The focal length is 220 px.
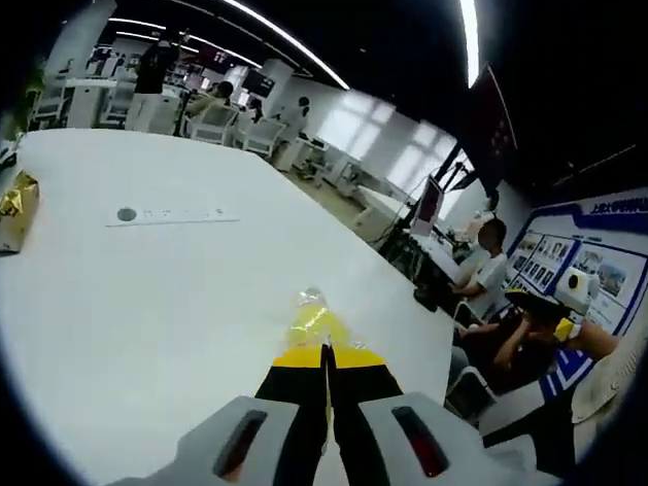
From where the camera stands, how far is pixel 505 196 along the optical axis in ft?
10.66

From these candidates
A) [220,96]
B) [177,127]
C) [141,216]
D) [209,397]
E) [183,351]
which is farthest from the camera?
[177,127]

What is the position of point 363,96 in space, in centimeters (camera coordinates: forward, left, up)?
(462.6, -99.4, 377.0)

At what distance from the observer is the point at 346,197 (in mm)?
4943

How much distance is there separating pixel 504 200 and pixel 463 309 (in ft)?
11.82

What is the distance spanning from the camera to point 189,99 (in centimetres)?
210.8

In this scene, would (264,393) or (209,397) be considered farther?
(209,397)

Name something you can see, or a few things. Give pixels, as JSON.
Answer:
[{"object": "gold-wrapped box", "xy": [13, 206]}]

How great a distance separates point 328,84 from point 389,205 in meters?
5.00

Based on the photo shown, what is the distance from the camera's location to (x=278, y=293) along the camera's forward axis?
0.34 meters

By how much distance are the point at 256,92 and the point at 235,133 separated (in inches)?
34.93

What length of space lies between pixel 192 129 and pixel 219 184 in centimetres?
207.2

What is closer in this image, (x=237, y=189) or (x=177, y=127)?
(x=237, y=189)

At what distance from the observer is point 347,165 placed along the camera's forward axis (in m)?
4.80

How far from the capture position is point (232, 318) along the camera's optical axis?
257 millimetres

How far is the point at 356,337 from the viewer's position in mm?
350

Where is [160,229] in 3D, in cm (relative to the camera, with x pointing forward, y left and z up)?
(29.6, 28.1, 2.3)

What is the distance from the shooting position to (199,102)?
180.9 cm
